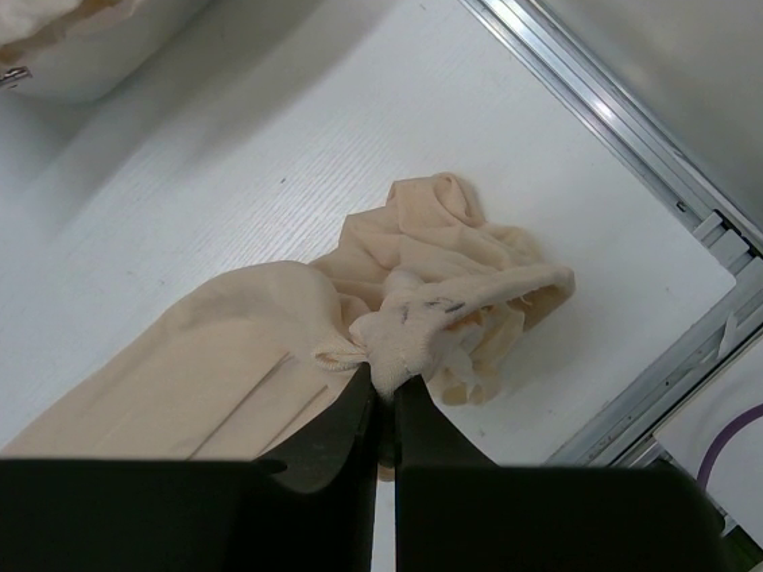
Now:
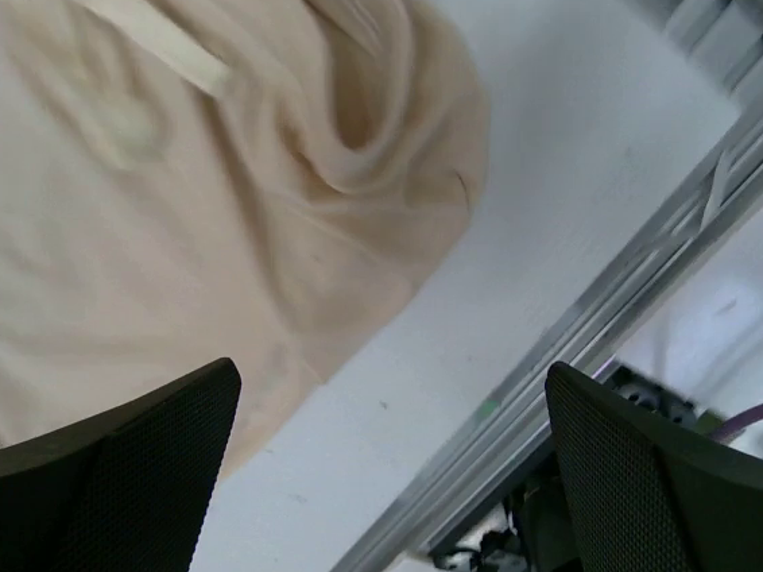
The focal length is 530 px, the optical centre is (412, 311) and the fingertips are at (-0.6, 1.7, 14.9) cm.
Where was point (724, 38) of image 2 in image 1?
[726, 245]
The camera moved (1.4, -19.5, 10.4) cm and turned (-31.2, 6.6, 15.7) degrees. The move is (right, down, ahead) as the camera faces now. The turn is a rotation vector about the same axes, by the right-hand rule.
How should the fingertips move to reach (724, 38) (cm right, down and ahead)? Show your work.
Match in image 1: (726, 245)
Lens distortion: small
Corrected for the turn = (726, 245) rotated by (31.2, -6.6, -15.7) degrees = (648, -194)
Parallax in y = -194 - 38 = -232 px
Pixels from centre = -194 - 311 = -505 px
Depth = (focal length · move down - pixels from centre · move ahead) / parallax = (530 · (-19.5) - (-505) · 10.4) / (-232) = (-10335 - (-5252)) / (-232) = -5083 / (-232) = 21.9 cm
Right of the camera ≈ 13.1 cm
Down from the camera ≈ -11.5 cm
From the fingertips = (right, down, depth) - fingertips = (13.1, -11.5, 21.9) - (-0.6, 1.7, 14.9) = (13.7, -13.2, 7.0) cm
Between the fingers? no
